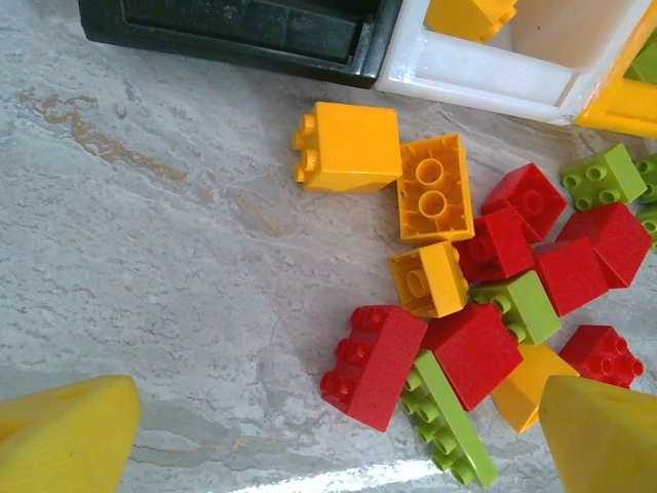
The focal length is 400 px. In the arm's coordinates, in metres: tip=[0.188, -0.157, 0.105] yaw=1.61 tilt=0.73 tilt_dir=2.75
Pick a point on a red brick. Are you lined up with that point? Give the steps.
Red brick: at (375, 365)
Where the gripper would land if lowered vertically: (266, 366)
Gap right in the image ≈ 0.038 m
Gap up in the image ≈ 0.002 m
Image right, in the arm's axes = (cos(yaw), sin(yaw)) = (cos(1.61), sin(1.61)) = (-0.039, 0.999)
Image up, in the arm's axes = (-sin(yaw), cos(yaw)) = (-0.999, -0.039)
Move = gap right · image right + gap up · image up = 0.038 · (-0.039, 0.999) + 0.002 · (-0.999, -0.039) = (-0.003, 0.038) m
New position = tip + move = (0.188, -0.157) + (-0.003, 0.038) = (0.185, -0.119) m
Length of the move = √((-0.003)² + 0.038²) = 0.038 m
Lined up (within 0.02 m)? 0.038 ≥ 0.02, so no
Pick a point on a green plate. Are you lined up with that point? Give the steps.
Green plate: at (453, 426)
Where the gripper would land if lowered vertically: (266, 366)
Gap right in the image ≈ 0.074 m
Gap up in the image ≈ -0.025 m
Image right, in the arm's axes = (cos(yaw), sin(yaw)) = (cos(1.61), sin(1.61)) = (-0.039, 0.999)
Image up, in the arm's axes = (-sin(yaw), cos(yaw)) = (-0.999, -0.039)
Move = gap right · image right + gap up · image up = 0.074 · (-0.039, 0.999) + (-0.025) · (-0.999, -0.039) = (0.022, 0.075) m
New position = tip + move = (0.188, -0.157) + (0.022, 0.075) = (0.210, -0.082) m
Length of the move = √(0.022² + 0.075²) = 0.078 m
Lined up (within 0.02 m)? 0.078 ≥ 0.02, so no
